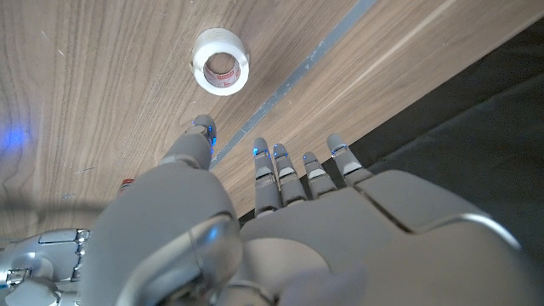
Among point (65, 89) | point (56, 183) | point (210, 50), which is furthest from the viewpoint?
point (56, 183)

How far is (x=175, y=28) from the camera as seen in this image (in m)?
0.206

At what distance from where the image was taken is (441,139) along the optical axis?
343 mm

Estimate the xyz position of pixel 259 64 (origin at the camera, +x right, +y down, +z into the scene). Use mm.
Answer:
(-11, -117, 258)

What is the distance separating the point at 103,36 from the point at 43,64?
7.5 centimetres

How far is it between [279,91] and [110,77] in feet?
0.723

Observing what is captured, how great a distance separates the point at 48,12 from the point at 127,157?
0.212m

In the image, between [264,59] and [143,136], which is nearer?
[264,59]

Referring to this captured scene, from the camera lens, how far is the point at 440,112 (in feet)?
1.170

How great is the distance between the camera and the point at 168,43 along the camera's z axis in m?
0.215

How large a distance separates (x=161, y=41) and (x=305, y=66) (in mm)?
186

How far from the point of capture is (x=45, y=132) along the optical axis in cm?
26.7

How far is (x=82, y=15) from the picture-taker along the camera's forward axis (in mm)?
183

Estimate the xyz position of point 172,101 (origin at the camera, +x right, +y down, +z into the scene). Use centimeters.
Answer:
(-13.8, -7.4, 27.3)

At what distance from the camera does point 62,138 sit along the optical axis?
28.1 centimetres

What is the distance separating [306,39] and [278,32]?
0.040 metres

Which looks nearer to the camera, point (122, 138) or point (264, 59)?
point (264, 59)

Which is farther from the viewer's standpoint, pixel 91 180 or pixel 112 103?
pixel 91 180

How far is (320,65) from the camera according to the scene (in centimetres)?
27.9

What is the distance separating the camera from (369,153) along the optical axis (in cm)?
43.0

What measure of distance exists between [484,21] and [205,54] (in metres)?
0.409

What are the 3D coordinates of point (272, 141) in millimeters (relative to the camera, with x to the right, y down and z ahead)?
(9, -31, 395)

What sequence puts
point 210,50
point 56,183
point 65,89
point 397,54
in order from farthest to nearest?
point 56,183 → point 397,54 → point 65,89 → point 210,50
